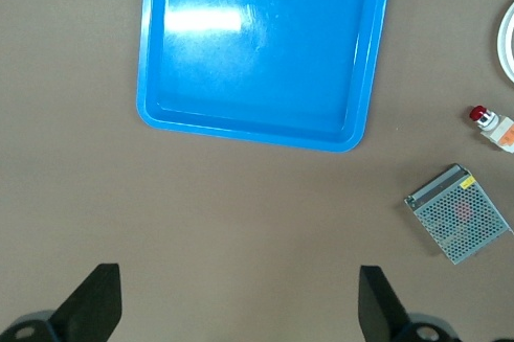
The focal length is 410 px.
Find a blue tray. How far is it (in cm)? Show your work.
Position in the image: (260, 39)
Edges: (141, 29), (375, 60)
Size in pixels = sqrt((375 - 141)^2 + (60 - 29)^2) = 236 px
Actual size ≈ 33.1 cm
Depth = focal length * actual size / size in pixels = 410 * 33.1 / 236 = 57.5 cm
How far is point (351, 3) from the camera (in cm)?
57.7
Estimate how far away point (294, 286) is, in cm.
66.7
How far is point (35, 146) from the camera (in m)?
0.638
